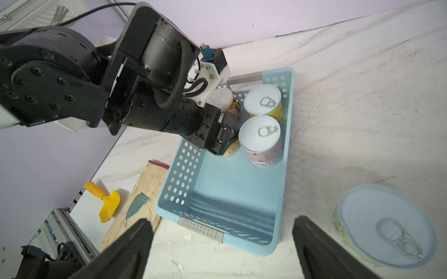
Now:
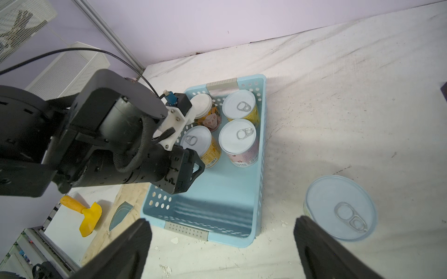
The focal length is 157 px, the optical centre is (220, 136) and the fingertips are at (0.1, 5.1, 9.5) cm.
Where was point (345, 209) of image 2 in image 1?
[392, 227]
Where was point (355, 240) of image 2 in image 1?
[406, 267]
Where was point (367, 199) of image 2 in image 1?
[423, 218]
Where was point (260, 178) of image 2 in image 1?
[284, 181]
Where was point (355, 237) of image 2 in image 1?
[405, 264]
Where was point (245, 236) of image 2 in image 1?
[264, 243]
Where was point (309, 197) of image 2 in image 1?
[344, 208]
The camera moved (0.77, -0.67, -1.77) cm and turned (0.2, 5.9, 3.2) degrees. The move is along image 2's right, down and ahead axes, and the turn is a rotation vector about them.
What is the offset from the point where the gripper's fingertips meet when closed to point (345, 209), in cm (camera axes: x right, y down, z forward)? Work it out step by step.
Match in image 1: (392, 227)
Lens distortion: small
Without the rotation = (392, 227) rotated by (-0.2, -5.9, -3.2) degrees = (364, 210)
Shift in x = 364 - 345 = 19 px
Pixels from centre = 364 - 220 = 144 px
Depth = (focal length * move right - pixels from centre * move ahead) / shift = (157 * 0.77 - 144 * (-1.77)) / 19 = (120.89 - (-254.88)) / 19 = 375.77 / 19 = 19.8 cm
Right of the camera: about 15.8 cm
Down from the camera: about 8.7 cm
Offset = (right, down, depth) - fingertips = (15.8, 8.7, 19.8) - (0.1, 5.1, 9.5) = (15.7, 3.6, 10.3) cm
Would closing now pinch that exact spot? no
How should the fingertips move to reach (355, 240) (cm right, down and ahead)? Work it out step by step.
Match in image 1: (406, 267)
Lens distortion: small
Without the rotation = (406, 267) rotated by (-0.2, -5.9, -3.2) degrees = (378, 245)
Shift in x = 378 - 355 = 23 px
Pixels from centre = 378 - 220 = 158 px
Depth = (focal length * move right - pixels from centre * move ahead) / shift = (157 * 0.77 - 158 * (-1.77)) / 23 = (120.89 - (-279.66)) / 23 = 400.55 / 23 = 17.4 cm
Right of the camera: about 15.0 cm
Down from the camera: about 10.8 cm
Offset = (right, down, depth) - fingertips = (15.0, 10.8, 17.4) - (0.1, 5.1, 9.5) = (14.9, 5.7, 7.9) cm
Would closing now pinch that exact spot? no
